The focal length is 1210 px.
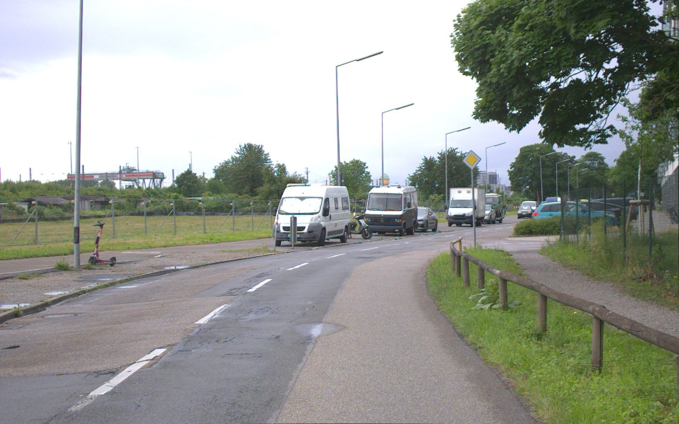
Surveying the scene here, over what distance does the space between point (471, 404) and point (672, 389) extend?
4.77 ft

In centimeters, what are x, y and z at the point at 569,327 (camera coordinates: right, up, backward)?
(257, -131, -1338)

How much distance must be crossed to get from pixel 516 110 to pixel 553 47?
3840mm

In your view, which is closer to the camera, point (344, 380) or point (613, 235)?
point (344, 380)

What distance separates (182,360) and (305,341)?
5.93 feet

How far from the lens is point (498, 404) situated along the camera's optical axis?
29.4ft

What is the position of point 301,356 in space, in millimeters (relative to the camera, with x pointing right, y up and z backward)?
(-354, -1461, -11983)

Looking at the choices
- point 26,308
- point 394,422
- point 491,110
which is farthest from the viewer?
point 491,110

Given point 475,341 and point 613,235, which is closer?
point 475,341

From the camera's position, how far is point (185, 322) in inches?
634

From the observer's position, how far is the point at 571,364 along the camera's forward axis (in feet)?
32.5

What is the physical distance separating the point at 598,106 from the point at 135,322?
14.2 m

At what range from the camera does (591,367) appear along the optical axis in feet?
32.3

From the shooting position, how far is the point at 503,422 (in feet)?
27.0

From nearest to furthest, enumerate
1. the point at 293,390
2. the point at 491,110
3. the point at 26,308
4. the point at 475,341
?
the point at 293,390 < the point at 475,341 < the point at 26,308 < the point at 491,110

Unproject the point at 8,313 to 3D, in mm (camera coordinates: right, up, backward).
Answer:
(-5087, -1636, -18743)

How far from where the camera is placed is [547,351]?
11319 millimetres

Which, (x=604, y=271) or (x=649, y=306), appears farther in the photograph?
(x=604, y=271)

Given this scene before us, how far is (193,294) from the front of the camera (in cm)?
2202

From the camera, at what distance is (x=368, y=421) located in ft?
27.0

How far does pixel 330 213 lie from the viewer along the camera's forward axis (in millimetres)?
48589

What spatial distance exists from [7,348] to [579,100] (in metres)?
13.3

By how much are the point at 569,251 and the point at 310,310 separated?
17.6 meters
